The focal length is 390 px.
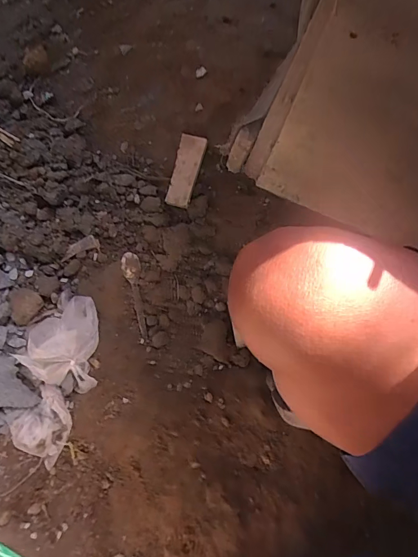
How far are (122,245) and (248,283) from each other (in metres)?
0.46

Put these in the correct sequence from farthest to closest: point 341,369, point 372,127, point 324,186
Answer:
point 324,186
point 372,127
point 341,369

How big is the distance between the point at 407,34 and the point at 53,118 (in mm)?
583

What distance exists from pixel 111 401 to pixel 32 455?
143 millimetres

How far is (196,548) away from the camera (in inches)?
21.39

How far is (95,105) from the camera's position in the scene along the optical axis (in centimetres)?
68.8

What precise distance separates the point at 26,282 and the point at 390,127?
0.59m

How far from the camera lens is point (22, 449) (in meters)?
0.58

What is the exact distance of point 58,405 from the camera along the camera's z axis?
59.3 cm

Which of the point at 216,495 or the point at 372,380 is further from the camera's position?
the point at 216,495

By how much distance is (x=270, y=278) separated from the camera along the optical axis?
23.7 cm

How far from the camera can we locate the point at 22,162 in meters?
0.66

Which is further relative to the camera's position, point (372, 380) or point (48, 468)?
point (48, 468)

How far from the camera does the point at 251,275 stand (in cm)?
25.1

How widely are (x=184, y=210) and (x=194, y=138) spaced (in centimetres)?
11.9

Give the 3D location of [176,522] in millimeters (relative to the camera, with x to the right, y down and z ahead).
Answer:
(-46, 344, 549)

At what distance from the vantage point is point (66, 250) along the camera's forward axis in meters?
0.67

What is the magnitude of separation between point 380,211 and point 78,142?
1.618 ft

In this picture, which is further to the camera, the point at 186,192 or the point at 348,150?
the point at 186,192

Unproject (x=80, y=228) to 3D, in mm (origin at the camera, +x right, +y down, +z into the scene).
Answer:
(-219, -85, 667)

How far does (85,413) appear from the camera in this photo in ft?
1.92

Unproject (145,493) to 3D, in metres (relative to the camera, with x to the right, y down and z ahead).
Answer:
(-0.091, 0.309, 0.561)

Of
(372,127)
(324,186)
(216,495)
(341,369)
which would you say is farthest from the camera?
(216,495)
